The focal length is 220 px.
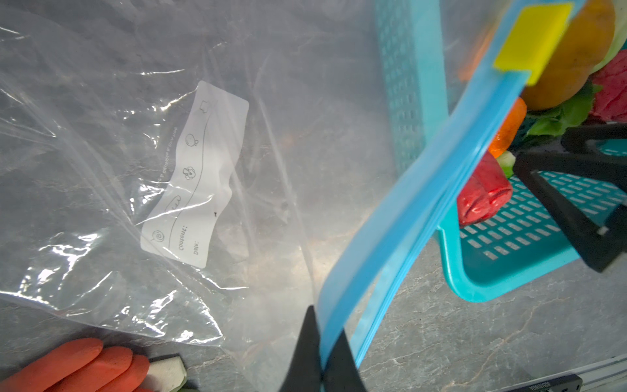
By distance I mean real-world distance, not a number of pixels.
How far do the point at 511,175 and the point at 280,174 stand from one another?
0.265 m

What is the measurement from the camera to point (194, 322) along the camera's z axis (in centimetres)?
21.7

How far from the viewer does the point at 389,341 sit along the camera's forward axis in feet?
0.920

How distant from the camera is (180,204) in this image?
193 mm

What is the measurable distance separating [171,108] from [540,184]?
28.6 cm

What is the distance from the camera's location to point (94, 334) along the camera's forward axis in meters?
0.197

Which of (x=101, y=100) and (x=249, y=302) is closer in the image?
(x=101, y=100)

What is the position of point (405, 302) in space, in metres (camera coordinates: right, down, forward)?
(0.109, 0.128, 0.274)

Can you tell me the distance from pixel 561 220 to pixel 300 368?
192 mm

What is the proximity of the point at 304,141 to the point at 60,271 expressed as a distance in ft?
0.752

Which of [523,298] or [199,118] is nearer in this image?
[199,118]

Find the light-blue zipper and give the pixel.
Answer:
[424,189]

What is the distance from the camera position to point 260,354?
24.0 centimetres

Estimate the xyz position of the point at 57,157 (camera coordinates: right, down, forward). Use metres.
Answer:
(-0.199, -0.025, 0.168)

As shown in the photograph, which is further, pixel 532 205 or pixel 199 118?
pixel 532 205

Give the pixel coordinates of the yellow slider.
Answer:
[532,41]

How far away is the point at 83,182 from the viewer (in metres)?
0.175

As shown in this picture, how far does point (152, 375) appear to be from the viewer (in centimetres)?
20.8

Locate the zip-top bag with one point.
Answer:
(170,136)

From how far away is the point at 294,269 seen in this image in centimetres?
23.0
